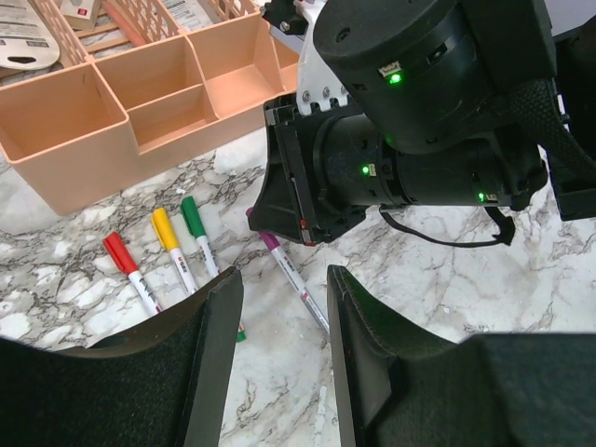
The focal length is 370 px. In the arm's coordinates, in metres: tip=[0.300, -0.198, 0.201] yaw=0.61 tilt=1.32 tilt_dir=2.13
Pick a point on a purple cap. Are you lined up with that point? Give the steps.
Purple cap: at (267, 241)
Going straight down, the gripper lands at: (248, 340)
Error right in the picture ≈ 0.011 m
Error up in the picture ≈ 0.082 m
Picture right, in the arm's axes = (cos(yaw), sin(yaw)) = (cos(0.61), sin(0.61)) = (0.820, 0.573)
Picture up, in the arm's axes = (-sin(yaw), cos(yaw)) = (-0.573, 0.820)
Move = error right · picture right + error up · picture up = 0.011 · (0.820, 0.573) + 0.082 · (-0.573, 0.820) = (-0.038, 0.074) m
Goal = tip + move = (0.300, -0.198) + (-0.038, 0.074) = (0.262, -0.124) m
Length of the move = √((-0.038)² + 0.074²) = 0.083 m
Lined up (within 0.02 m)? 0.083 ≥ 0.02, so no
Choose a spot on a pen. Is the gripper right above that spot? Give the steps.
Pen: at (115, 246)
Going straight down, the gripper lands at: (248, 340)
Error right in the picture ≈ -0.118 m
Error up in the picture ≈ 0.072 m
Picture right, in the arm's axes = (cos(yaw), sin(yaw)) = (cos(0.61), sin(0.61)) = (0.820, 0.573)
Picture up, in the arm's axes = (-sin(yaw), cos(yaw)) = (-0.573, 0.820)
Move = error right · picture right + error up · picture up = -0.118 · (0.820, 0.573) + 0.072 · (-0.573, 0.820) = (-0.138, -0.009) m
Goal = tip + move = (0.300, -0.198) + (-0.138, -0.009) = (0.162, -0.207) m
Length of the move = √((-0.138)² + (-0.009)²) = 0.138 m
Lined up (within 0.02 m)? 0.138 ≥ 0.02, so no
